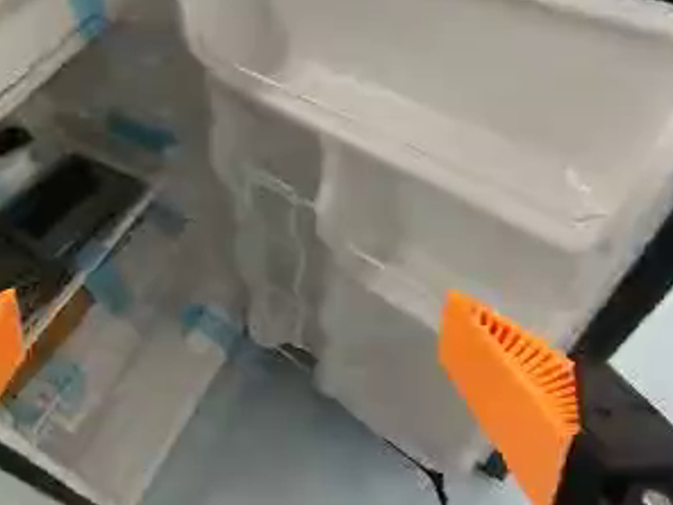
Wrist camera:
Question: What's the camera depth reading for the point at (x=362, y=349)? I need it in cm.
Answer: 74 cm from the camera.

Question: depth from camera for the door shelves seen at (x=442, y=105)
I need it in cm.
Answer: The depth is 44 cm.

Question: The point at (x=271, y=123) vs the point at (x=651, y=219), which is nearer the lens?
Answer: the point at (x=651, y=219)

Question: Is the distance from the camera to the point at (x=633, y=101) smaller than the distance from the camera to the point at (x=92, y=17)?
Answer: Yes

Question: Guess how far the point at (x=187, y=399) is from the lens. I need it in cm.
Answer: The point at (x=187, y=399) sits about 93 cm away.

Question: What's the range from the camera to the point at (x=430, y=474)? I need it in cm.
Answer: It's 88 cm away.

